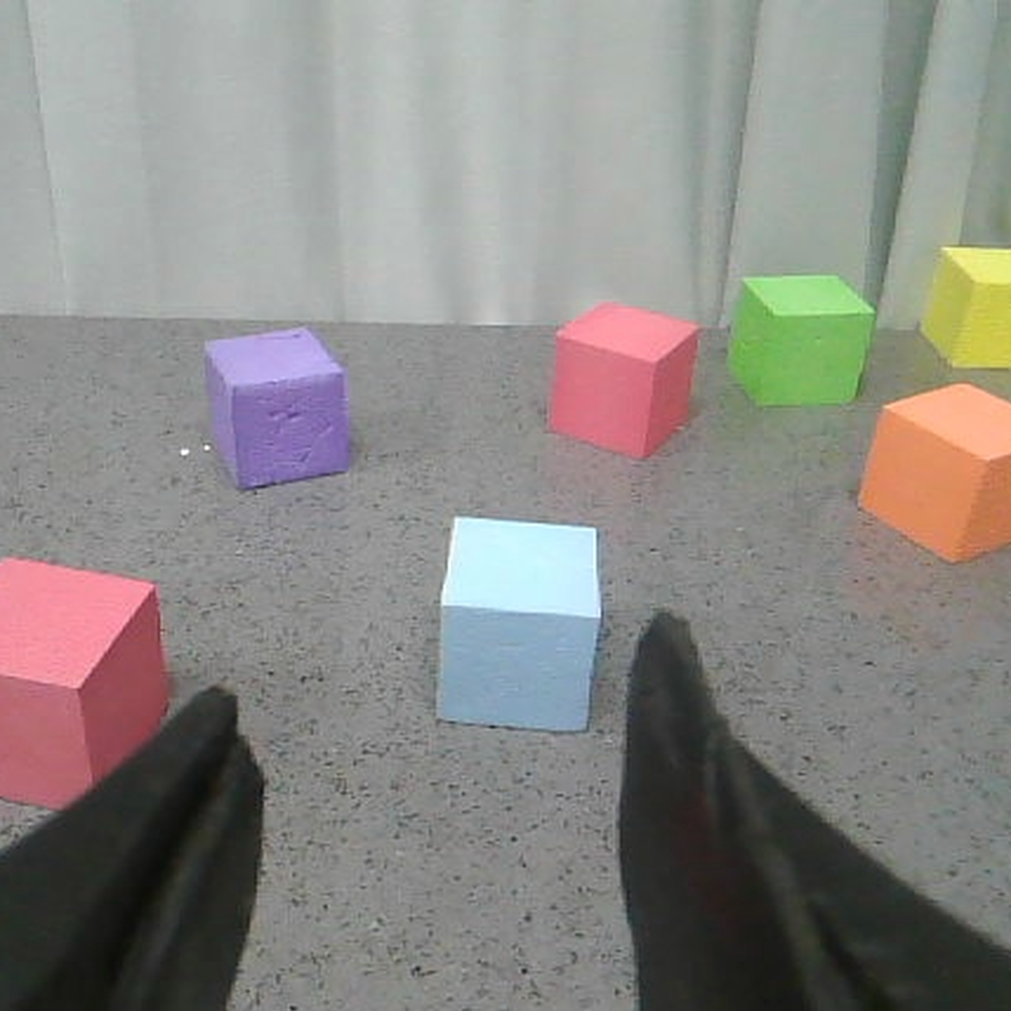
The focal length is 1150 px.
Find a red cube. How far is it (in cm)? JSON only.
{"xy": [45, 672], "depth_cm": 38.2}
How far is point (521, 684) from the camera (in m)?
0.443
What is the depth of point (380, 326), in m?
0.783
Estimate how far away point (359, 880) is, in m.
0.391
